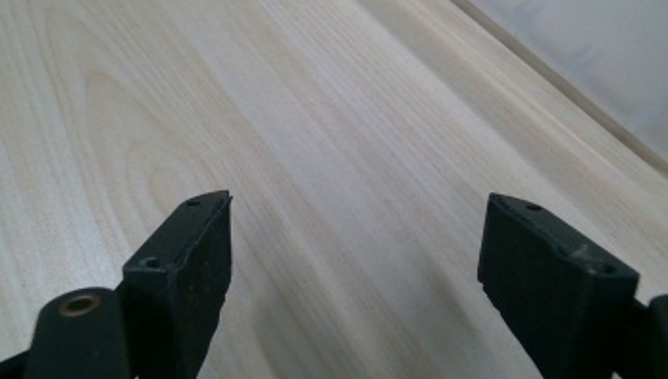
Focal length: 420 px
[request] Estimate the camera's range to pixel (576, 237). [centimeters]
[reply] 7.5 centimeters
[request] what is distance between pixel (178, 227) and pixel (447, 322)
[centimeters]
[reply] 8.0 centimeters
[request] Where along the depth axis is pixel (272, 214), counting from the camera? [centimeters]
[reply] 13.1 centimeters
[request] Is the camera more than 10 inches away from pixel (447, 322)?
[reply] No
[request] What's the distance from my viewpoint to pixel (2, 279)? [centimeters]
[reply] 12.0 centimeters
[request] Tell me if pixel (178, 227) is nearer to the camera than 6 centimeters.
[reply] No
